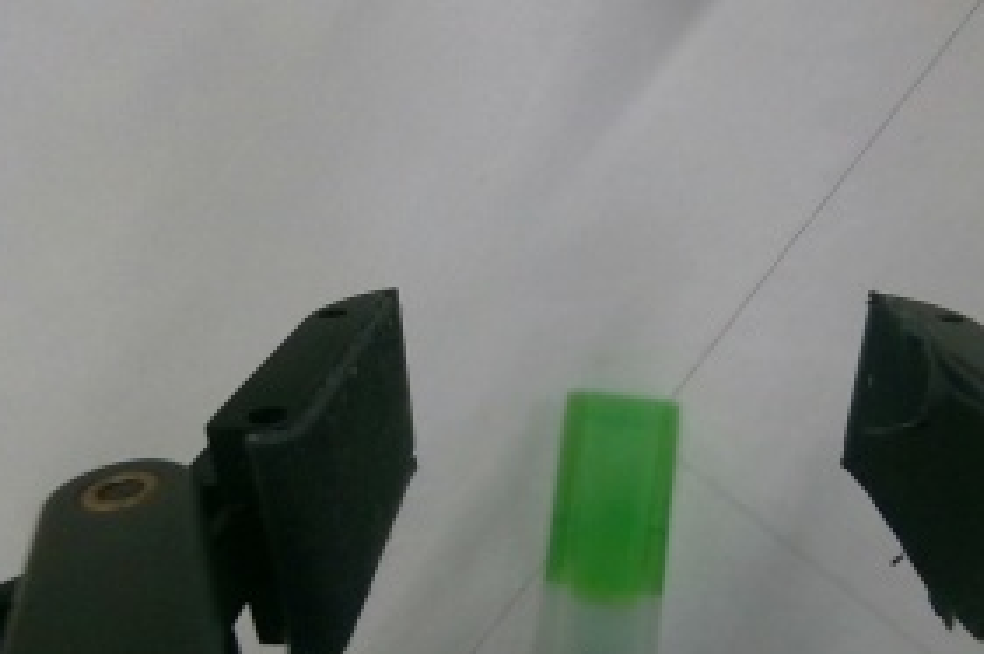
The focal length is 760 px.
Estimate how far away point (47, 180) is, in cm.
17.1
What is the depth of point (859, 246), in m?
0.176
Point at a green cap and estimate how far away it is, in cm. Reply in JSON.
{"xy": [614, 480], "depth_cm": 15.4}
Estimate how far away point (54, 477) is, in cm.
16.2
